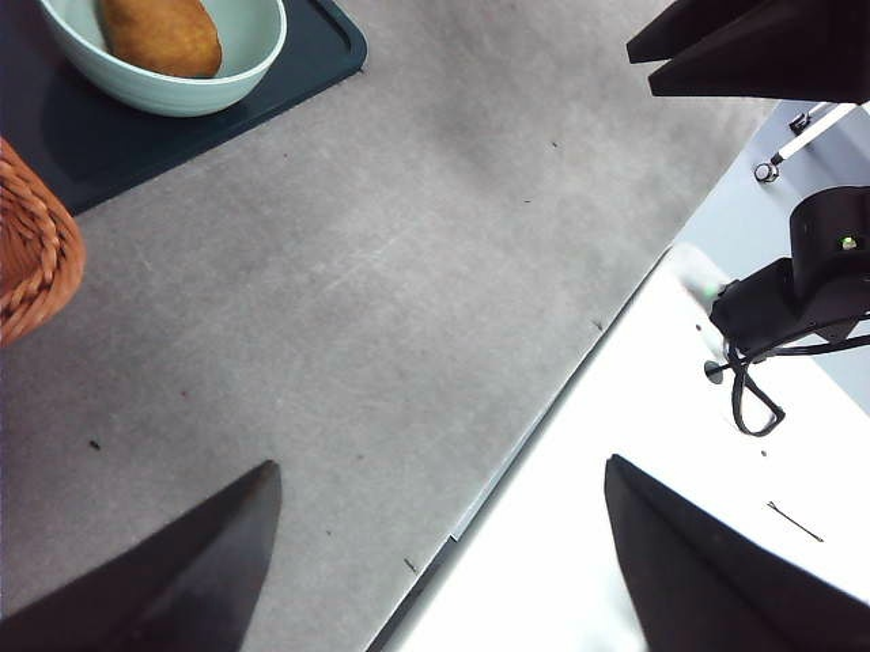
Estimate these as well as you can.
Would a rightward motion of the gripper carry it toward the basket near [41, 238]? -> Nope.
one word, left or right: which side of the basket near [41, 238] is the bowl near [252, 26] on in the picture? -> Right.
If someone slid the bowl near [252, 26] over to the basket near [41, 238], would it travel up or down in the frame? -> Down.
